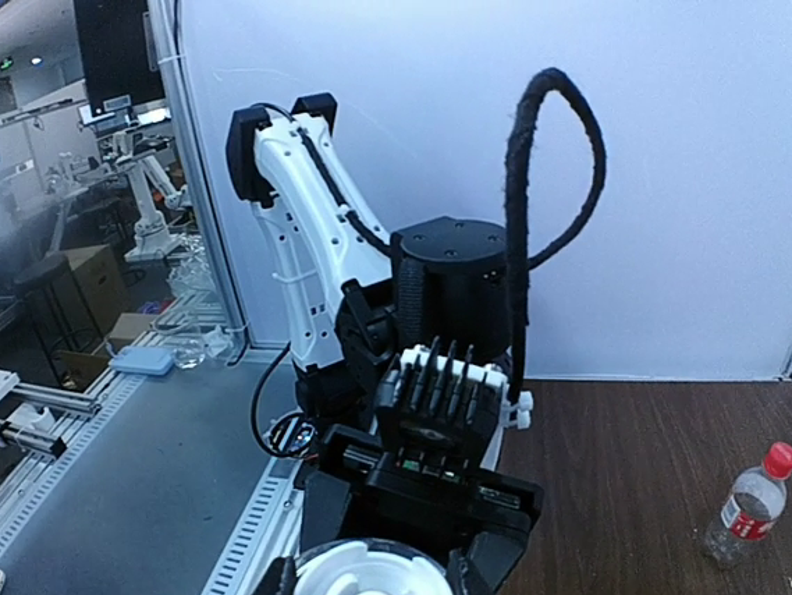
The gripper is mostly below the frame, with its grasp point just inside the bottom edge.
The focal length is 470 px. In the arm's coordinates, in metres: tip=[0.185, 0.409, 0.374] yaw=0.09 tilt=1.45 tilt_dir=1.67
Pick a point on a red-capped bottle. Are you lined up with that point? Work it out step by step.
Red-capped bottle: at (753, 507)
Going straight down, the gripper lands at: (370, 584)
Gap right in the image: about 0.339 m
Gap up in the image: about 0.135 m
Image right, in the arm's axes = (cos(yaw), sin(yaw)) = (cos(0.09), sin(0.09)) = (0.996, 0.090)
Image up, in the arm's axes = (-sin(yaw), cos(yaw)) = (-0.090, 0.996)
Move = gap right * image right + gap up * image up = 0.339 * (0.996, 0.090) + 0.135 * (-0.090, 0.996) = (0.325, 0.165) m
New position = tip + move = (0.185, 0.409) + (0.325, 0.165) = (0.510, 0.574) m
Length of the move = sqrt(0.325^2 + 0.165^2) = 0.364 m
Lined up (within 0.02 m)? 0.364 >= 0.02, so no
